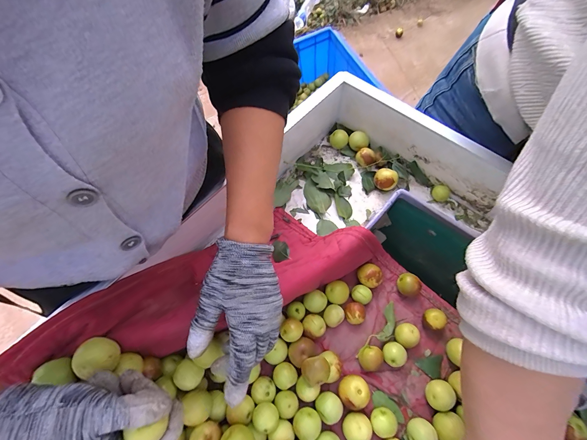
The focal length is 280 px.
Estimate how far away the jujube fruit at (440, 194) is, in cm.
50.0
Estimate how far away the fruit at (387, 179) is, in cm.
50.5
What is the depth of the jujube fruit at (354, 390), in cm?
35.7
